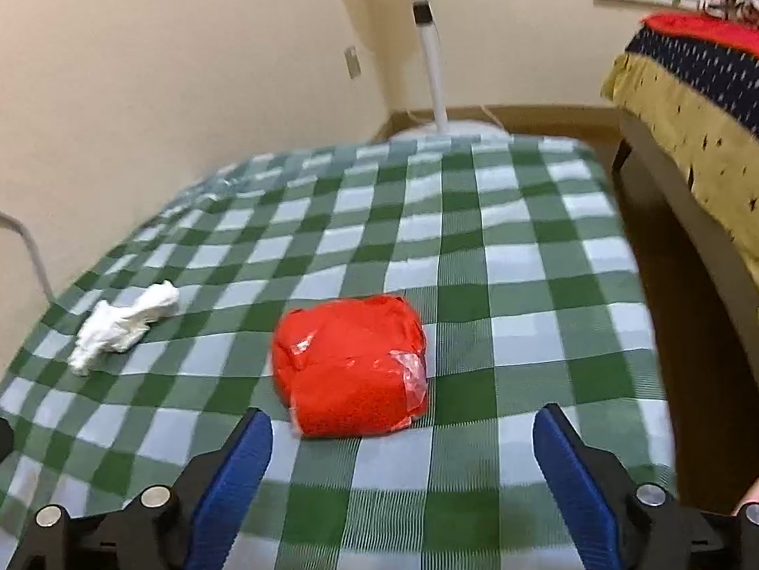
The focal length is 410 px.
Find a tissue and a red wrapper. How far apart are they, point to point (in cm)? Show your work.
Tissue: pixel (122, 326), depth ≈ 24.5 cm
Red wrapper: pixel (350, 373), depth ≈ 16.9 cm
Difference across the image ≈ 17.6 cm
Depth difference = 24.5 - 16.9 = 7.6 cm
Straight-line distance = √(difference across the image² + depth difference²) = √(17.6² + 7.6²) = 19.2 cm
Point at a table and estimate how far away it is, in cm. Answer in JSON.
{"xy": [536, 243], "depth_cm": 23.8}
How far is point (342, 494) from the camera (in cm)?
15.3
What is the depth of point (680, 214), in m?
0.547
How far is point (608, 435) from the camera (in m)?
0.139
